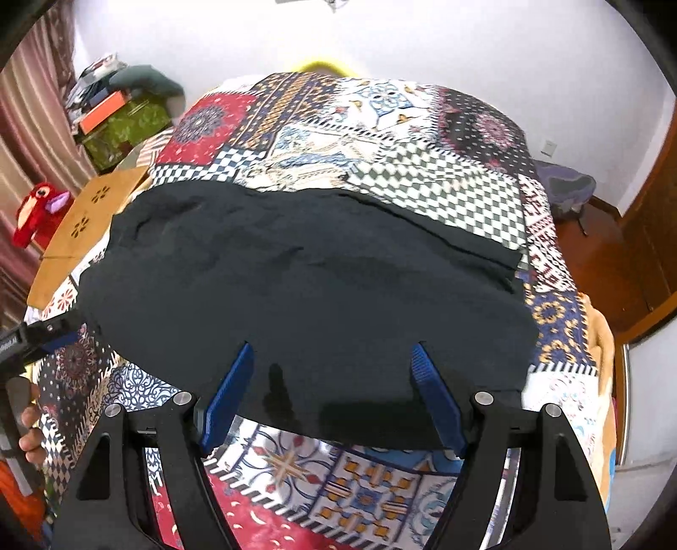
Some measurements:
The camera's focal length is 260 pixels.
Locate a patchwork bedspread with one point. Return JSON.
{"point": [423, 178]}

